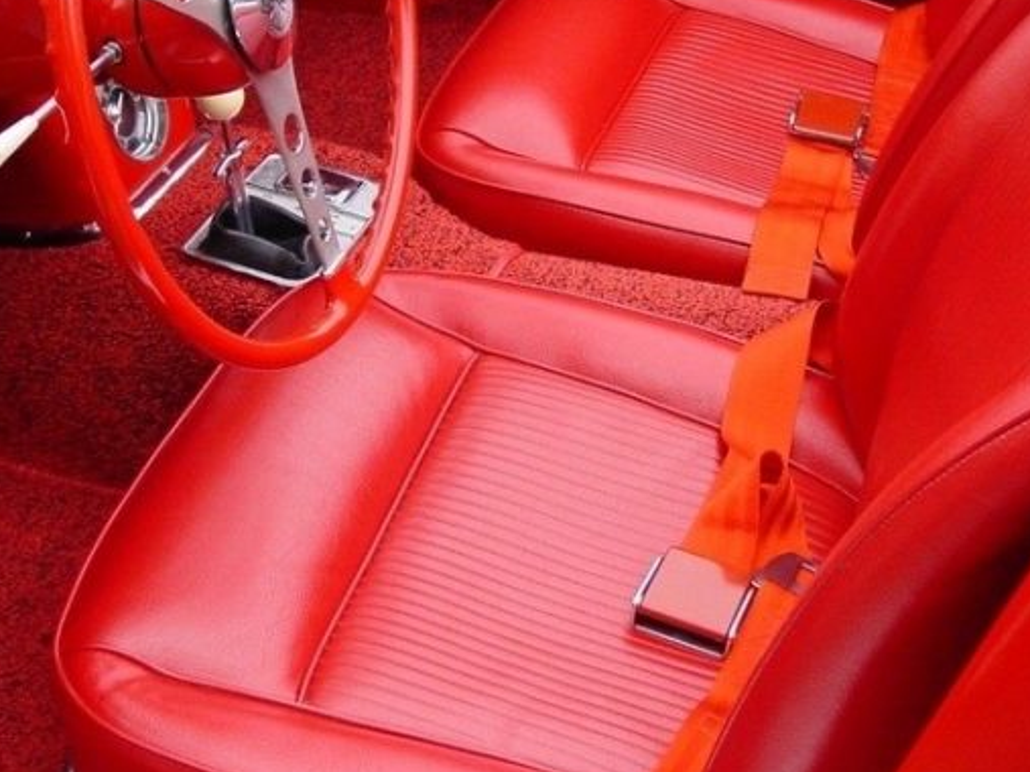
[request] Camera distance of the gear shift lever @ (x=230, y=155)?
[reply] 67.1in
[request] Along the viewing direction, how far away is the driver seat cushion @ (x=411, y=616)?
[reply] 51.9in
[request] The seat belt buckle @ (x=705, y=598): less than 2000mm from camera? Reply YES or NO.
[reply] YES
